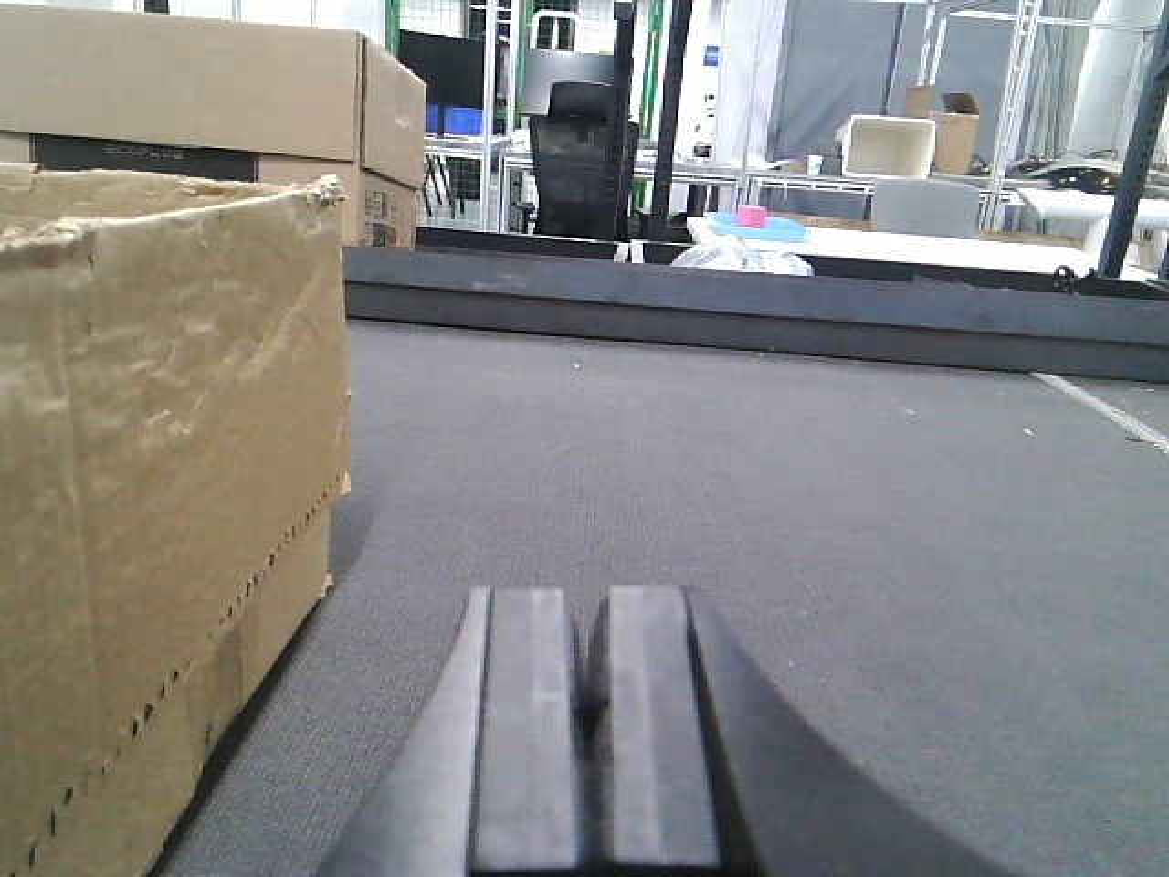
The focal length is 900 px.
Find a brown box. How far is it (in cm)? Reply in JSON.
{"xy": [176, 369], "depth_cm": 26.0}
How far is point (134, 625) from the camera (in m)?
0.25
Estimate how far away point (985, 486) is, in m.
0.64
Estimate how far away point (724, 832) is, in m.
0.07
